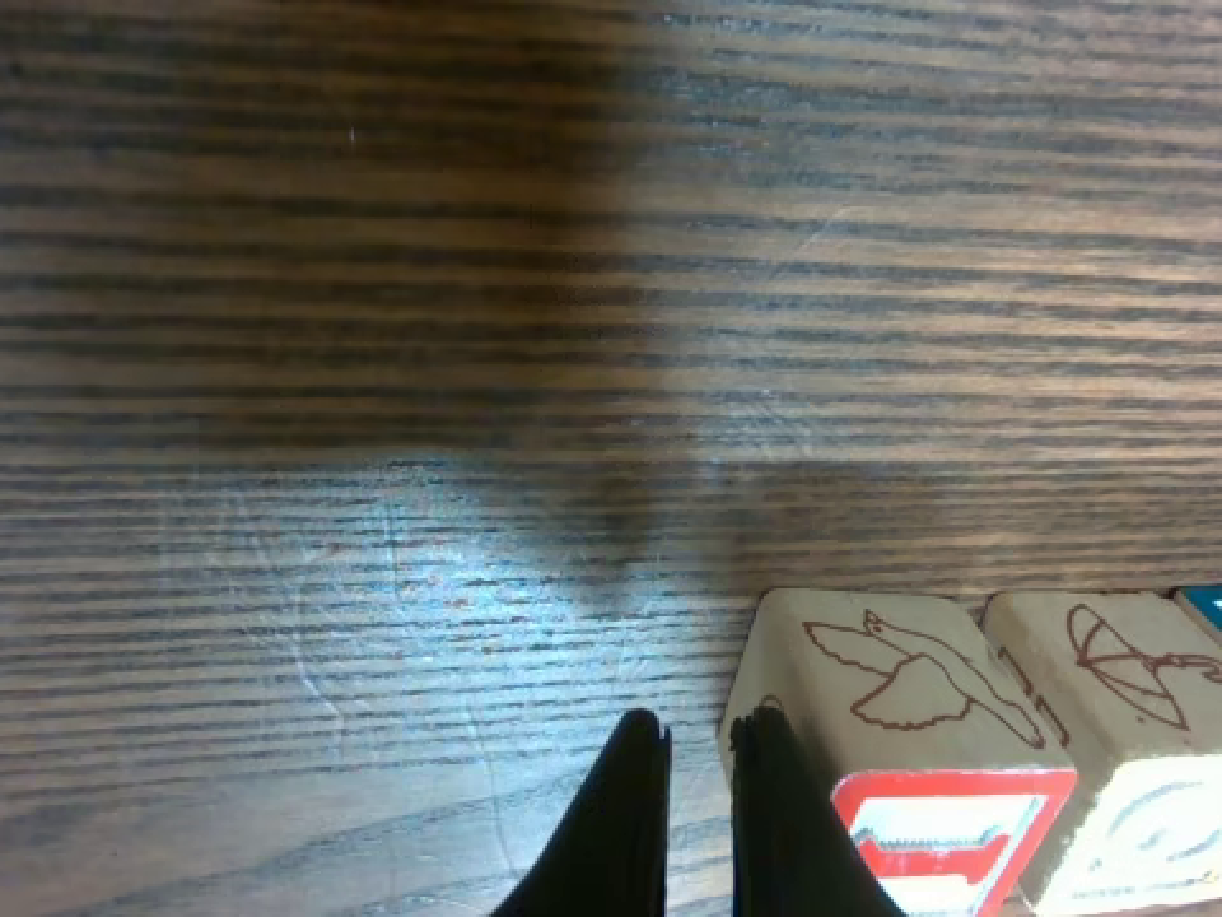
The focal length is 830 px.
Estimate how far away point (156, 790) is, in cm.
10.8
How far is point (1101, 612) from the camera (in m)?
0.115
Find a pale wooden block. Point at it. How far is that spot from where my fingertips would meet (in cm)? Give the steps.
Where the fingertips would meet: at (681, 754), depth ≈ 9.5 cm
Pale wooden block: at (945, 767), depth ≈ 8.9 cm
Ahead = object depth - fingertip depth = 8.9 - 9.5 = -0.6 cm
Right of the fingertips ≈ 2.9 cm
Down from the fingertips ≈ -0.1 cm
Straight-line distance = sqrt(ahead^2 + right^2 + down^2) = sqrt((-0.6)^2 + 2.9^2 + (-0.1)^2) = 3.0 cm
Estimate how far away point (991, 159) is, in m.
0.085
